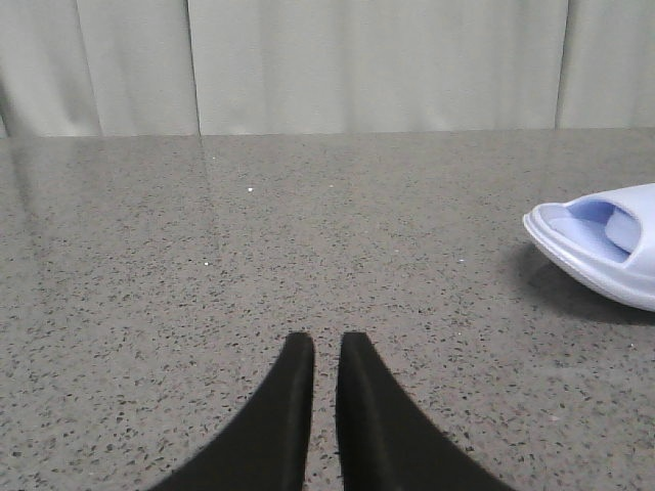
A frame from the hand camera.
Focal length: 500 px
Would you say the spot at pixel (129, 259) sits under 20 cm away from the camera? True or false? False.
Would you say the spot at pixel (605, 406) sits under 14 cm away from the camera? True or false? False.
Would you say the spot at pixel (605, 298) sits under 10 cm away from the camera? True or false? False.
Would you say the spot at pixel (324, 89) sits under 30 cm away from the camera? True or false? False.
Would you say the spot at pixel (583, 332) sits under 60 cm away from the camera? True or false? True.
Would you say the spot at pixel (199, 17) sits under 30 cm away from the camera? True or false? False.
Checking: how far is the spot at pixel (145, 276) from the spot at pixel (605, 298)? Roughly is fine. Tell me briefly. Looks like 27 cm.
